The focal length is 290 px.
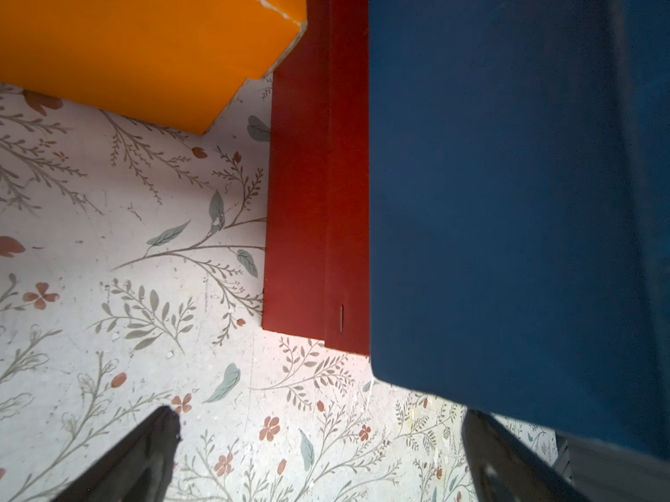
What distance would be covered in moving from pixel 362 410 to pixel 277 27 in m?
0.28

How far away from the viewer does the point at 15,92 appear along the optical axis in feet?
0.45

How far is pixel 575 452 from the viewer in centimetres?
67.0

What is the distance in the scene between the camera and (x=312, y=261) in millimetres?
175

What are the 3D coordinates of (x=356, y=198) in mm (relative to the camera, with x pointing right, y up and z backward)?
(10, 25, -150)

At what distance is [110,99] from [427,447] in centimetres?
40.9

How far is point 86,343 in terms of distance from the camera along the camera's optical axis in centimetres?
14.7

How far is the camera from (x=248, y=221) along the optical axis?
217mm

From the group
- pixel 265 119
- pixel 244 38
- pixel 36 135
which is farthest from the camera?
pixel 265 119

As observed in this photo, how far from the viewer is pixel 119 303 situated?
0.519 feet

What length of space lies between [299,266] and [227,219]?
0.215 ft

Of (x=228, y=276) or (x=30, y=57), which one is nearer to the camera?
(x=30, y=57)

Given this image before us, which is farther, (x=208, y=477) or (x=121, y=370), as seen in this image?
(x=208, y=477)

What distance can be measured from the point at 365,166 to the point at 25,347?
0.604 feet

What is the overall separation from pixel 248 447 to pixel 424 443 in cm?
22.4

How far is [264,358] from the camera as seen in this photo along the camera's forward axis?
0.21 meters

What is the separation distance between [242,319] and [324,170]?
113 mm

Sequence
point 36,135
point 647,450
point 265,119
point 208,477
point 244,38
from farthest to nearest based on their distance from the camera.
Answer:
point 265,119
point 208,477
point 36,135
point 244,38
point 647,450

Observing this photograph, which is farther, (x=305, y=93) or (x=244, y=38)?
(x=305, y=93)

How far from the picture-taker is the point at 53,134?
0.479 ft

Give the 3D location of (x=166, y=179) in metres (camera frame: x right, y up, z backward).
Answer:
(-0.108, 0.043, -0.181)

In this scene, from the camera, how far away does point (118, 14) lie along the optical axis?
0.10 meters

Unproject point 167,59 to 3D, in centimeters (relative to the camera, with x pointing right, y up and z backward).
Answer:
(-7.6, 8.1, -12.8)
